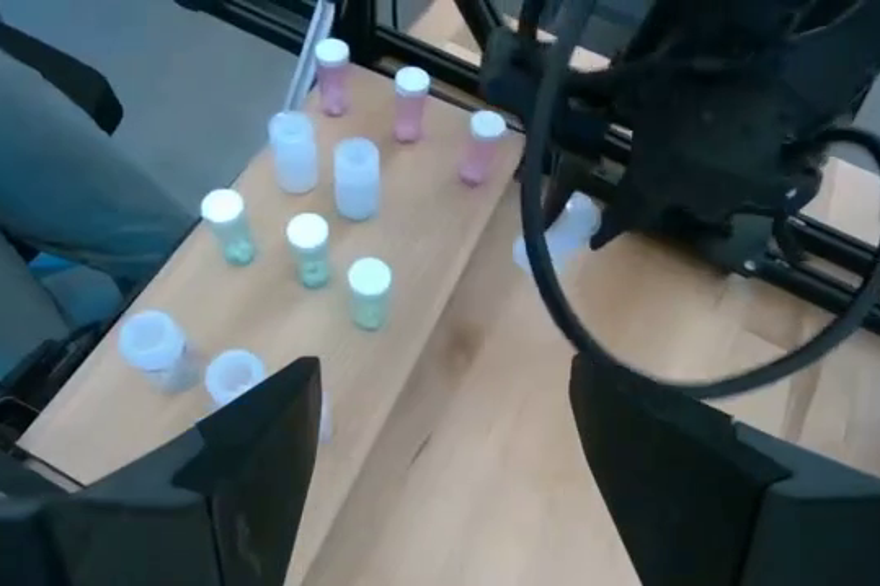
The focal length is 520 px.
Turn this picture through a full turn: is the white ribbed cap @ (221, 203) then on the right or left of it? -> Left
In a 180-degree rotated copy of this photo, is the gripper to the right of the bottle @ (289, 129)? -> No
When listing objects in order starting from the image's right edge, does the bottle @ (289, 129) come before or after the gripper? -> After
